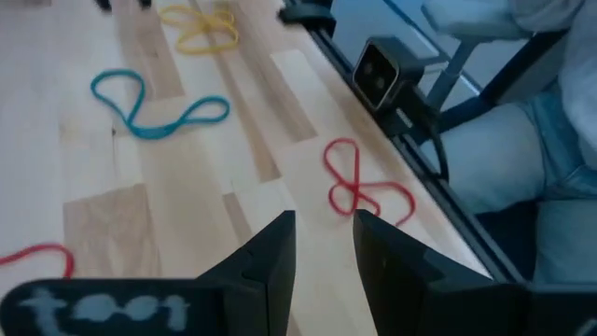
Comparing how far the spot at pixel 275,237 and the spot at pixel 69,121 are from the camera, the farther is the spot at pixel 69,121.
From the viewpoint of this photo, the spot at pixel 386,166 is 0.236 m away.
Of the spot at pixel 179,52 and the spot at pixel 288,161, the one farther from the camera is the spot at pixel 179,52.
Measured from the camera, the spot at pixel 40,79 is 0.235 m away.
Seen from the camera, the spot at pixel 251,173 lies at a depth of 0.215 m.
